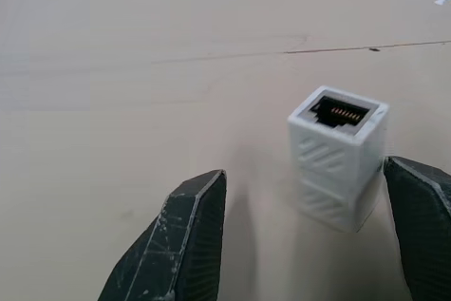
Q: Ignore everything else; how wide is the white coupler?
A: 26 mm.
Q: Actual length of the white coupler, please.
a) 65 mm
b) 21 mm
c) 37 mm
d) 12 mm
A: c)
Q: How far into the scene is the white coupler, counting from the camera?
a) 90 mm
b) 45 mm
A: a)
